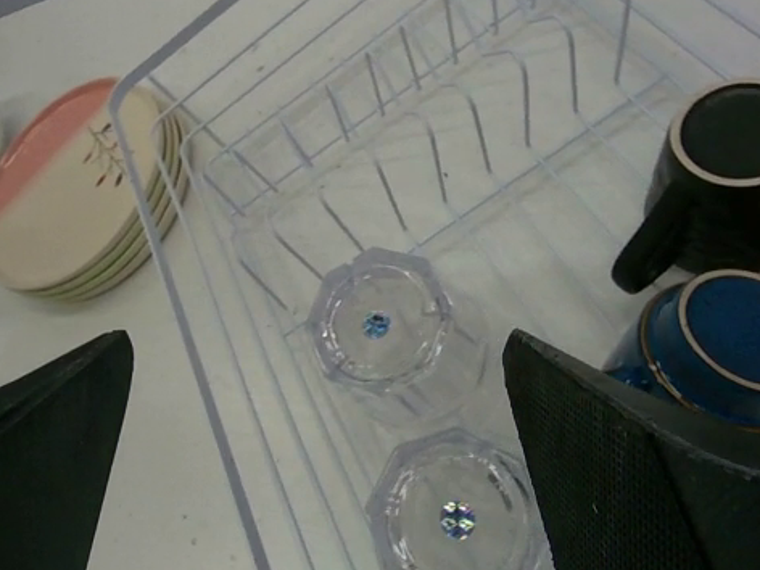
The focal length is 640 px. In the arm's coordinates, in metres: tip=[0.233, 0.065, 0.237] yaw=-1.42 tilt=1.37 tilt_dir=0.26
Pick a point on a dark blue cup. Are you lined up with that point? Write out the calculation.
Dark blue cup: pixel (726, 343)
Spot straight below the gripper: (525, 458)
Error right in the image: about 0.093 m
Error up in the image: about 0.020 m
Image right, in the arm's axes = (cos(yaw), sin(yaw)) = (cos(-1.42), sin(-1.42)) = (0.150, -0.989)
Image up, in the arm's axes = (-sin(yaw), cos(yaw)) = (0.989, 0.150)
Move = error right * image right + error up * image up = 0.093 * (0.150, -0.989) + 0.020 * (0.989, 0.150) = (0.034, -0.089) m
Target = tip + move = (0.233, 0.065) + (0.034, -0.089) = (0.267, -0.024) m
Length of the move = sqrt(0.034^2 + (-0.089)^2) = 0.095 m
Lined up (within 0.02 m)? 0.095 >= 0.02, so no
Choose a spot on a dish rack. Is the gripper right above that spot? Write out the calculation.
Dish rack: pixel (461, 95)
Spot straight below the gripper: (525, 458)
Error right in the image: about -0.009 m
Error up in the image: about 0.241 m
Image right, in the arm's axes = (cos(yaw), sin(yaw)) = (cos(-1.42), sin(-1.42)) = (0.150, -0.989)
Image up, in the arm's axes = (-sin(yaw), cos(yaw)) = (0.989, 0.150)
Move = error right * image right + error up * image up = -0.009 * (0.150, -0.989) + 0.241 * (0.989, 0.150) = (0.237, 0.045) m
Target = tip + move = (0.233, 0.065) + (0.237, 0.045) = (0.470, 0.110) m
Length of the move = sqrt(0.237^2 + 0.045^2) = 0.241 m
Lined up (within 0.02 m)? 0.241 >= 0.02, so no
